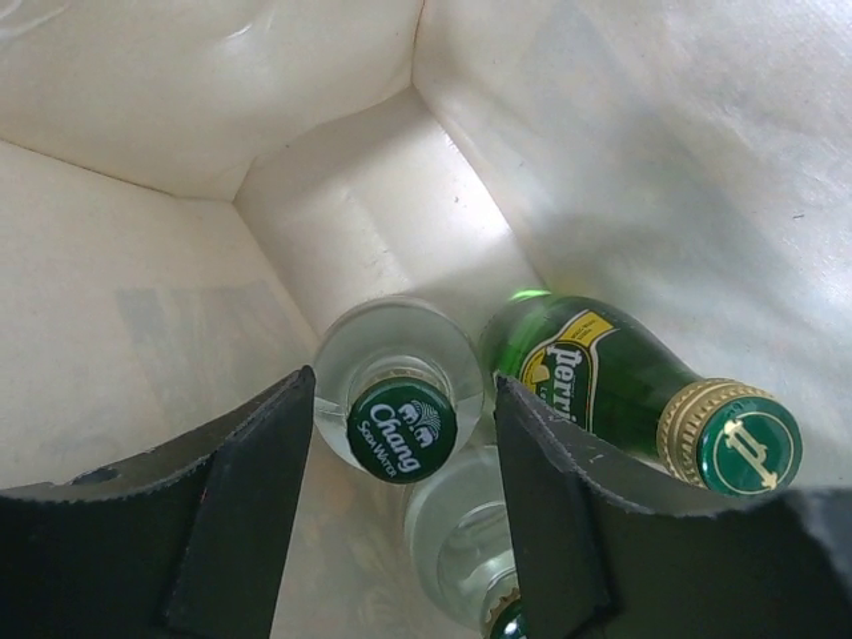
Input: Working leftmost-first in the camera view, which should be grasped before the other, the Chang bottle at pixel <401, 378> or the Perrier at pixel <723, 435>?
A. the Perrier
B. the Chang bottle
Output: B
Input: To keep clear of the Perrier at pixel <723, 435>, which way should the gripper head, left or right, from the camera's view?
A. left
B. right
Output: A
